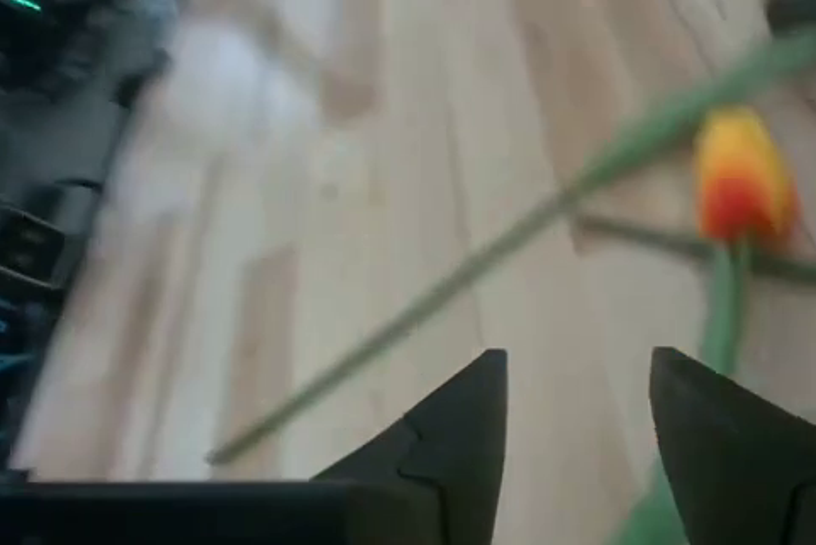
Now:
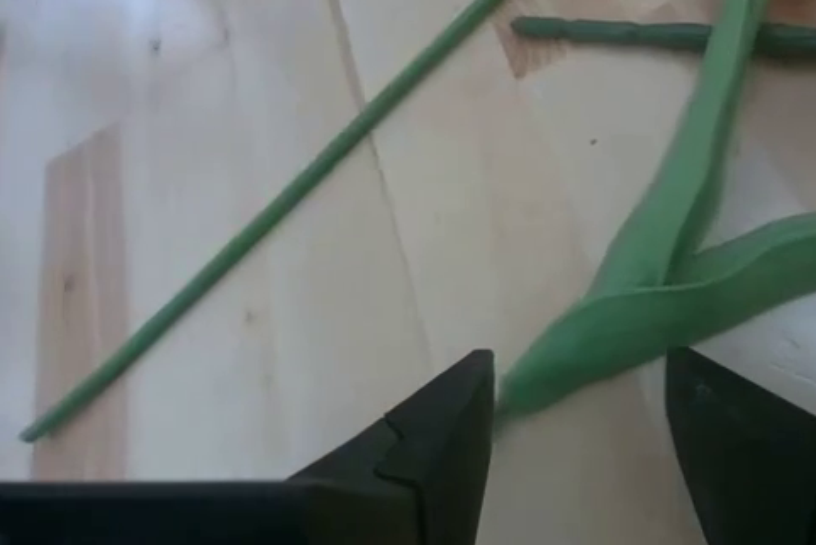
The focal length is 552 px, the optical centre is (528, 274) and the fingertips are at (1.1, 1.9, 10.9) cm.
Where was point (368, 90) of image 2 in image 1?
[474, 248]
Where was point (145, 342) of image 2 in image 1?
[297, 404]
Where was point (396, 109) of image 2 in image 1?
[490, 269]
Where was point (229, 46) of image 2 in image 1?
[380, 198]
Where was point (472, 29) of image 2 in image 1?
[551, 219]
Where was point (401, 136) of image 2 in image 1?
[493, 288]
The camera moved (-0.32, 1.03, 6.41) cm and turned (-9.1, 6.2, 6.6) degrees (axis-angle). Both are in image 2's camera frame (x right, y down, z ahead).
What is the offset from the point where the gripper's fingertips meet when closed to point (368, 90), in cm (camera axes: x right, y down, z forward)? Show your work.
In image 1: (474, 248)
Lens distortion: small
Corrected for the turn = (474, 248) rotated by (9.1, -6.2, -6.6) degrees = (403, 168)
Disparity in y = 168 − 90 = 78 px
Pixels from centre = 168 − 274 = -106 px
Depth = (focal length × move down − pixels from centre × move ahead) ÷ disparity = (552 × 1.03 − (-106) × 6.41) ÷ 78 = (568.56 − (-679.46)) ÷ 78 = 1248.02 ÷ 78 = 16.0 cm
Right of the camera = (x − centre x) × depth ÷ focal length = (368 − 528) × 16.0 ÷ 552 = -4.6 cm
Down from the camera = (y − centre y) × depth ÷ focal length = (90 − 274) × 16.0 ÷ 552 = -5.3 cm
Offset = (right, down, depth) − fingertips = (-4.6, -5.3, 16.0) − (1.1, 1.9, 10.9) = (-5.7, -7.2, 5.1) cm
Between the fingers? no
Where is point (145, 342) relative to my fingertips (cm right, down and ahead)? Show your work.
In image 1: (297, 404)
Lens distortion: small
Corrected for the turn = (297, 404) rotated by (9.1, -6.2, -6.6) degrees = (243, 348)
Disparity in x = 243 − 145 = 98 px
Pixels from centre = 243 − 528 = -285 px
Depth = (focal length × move right − pixels from centre × move ahead) ÷ disparity = (552 × (-0.32) − (-285) × 6.41) ÷ 98 = (-176.64 − (-1826.85)) ÷ 98 = 1650.21 ÷ 98 = 16.8 cm
Right of the camera = (x − centre x) × depth ÷ focal length = (145 − 528) × 16.8 ÷ 552 = -11.7 cm
Down from the camera = (y − centre y) × depth ÷ focal length = (342 − 274) × 16.8 ÷ 552 = 2.1 cm
Offset = (right, down, depth) − fingertips = (-11.7, 2.1, 16.8) − (1.1, 1.9, 10.9) = (-12.8, 0.2, 5.9) cm
Between the fingers? no
